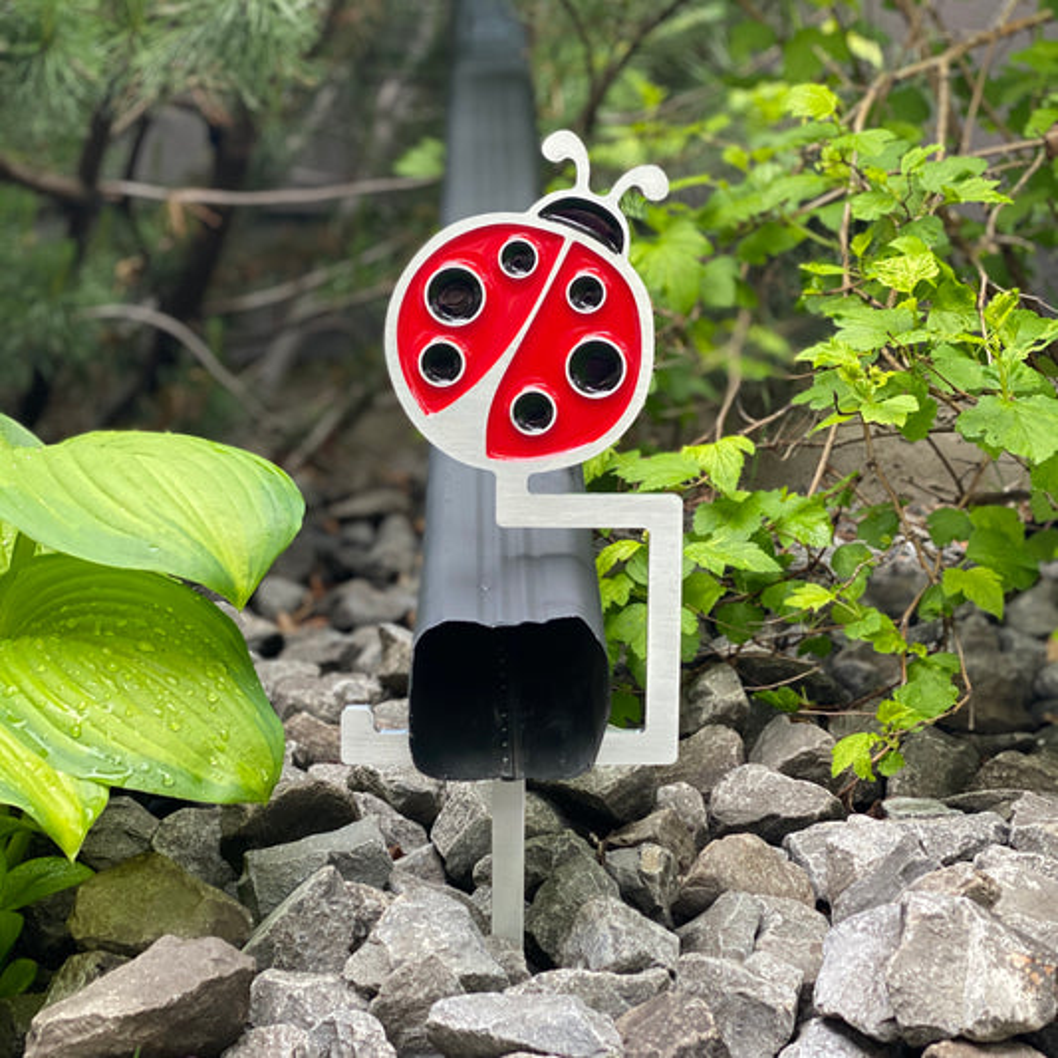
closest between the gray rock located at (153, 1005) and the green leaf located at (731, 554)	gray rock
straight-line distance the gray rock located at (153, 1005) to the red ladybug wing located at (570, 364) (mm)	350
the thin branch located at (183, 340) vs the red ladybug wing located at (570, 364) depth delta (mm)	971
